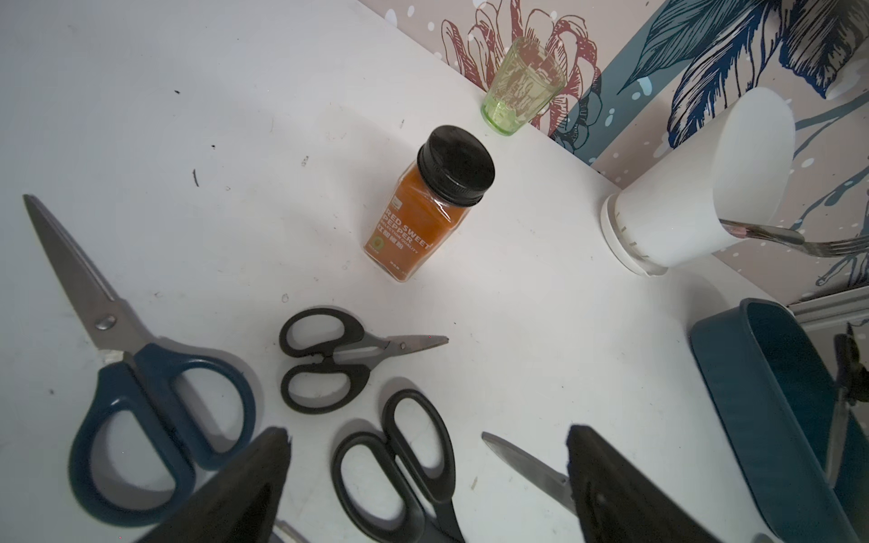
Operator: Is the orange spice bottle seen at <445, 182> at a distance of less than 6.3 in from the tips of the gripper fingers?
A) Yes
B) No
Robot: A)
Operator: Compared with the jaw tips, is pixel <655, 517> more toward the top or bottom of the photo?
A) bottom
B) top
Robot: A)
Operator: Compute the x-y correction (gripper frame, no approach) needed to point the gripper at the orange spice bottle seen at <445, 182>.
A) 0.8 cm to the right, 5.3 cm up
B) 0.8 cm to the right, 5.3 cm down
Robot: A)
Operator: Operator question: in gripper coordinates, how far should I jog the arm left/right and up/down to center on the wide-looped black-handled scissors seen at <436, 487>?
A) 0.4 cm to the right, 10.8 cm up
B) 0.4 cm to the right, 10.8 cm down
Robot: B)
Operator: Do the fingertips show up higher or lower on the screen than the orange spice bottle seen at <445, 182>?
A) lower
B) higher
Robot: A)
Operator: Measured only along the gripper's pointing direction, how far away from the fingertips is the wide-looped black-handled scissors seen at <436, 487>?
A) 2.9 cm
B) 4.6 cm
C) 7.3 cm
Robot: B)
